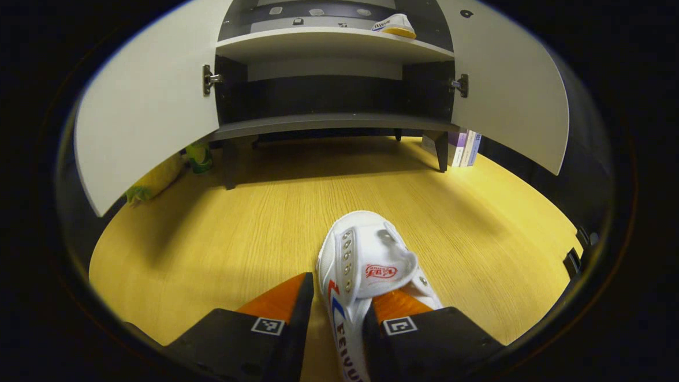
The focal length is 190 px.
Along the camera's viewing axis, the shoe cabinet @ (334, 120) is 10.6 in out.
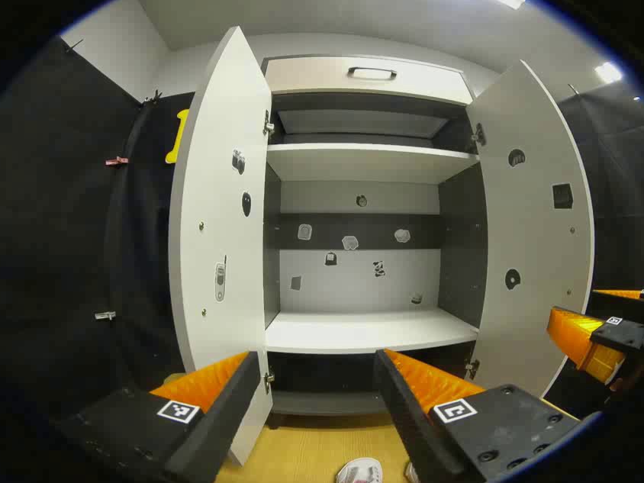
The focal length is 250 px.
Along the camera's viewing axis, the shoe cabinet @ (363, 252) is 27.5 in out.
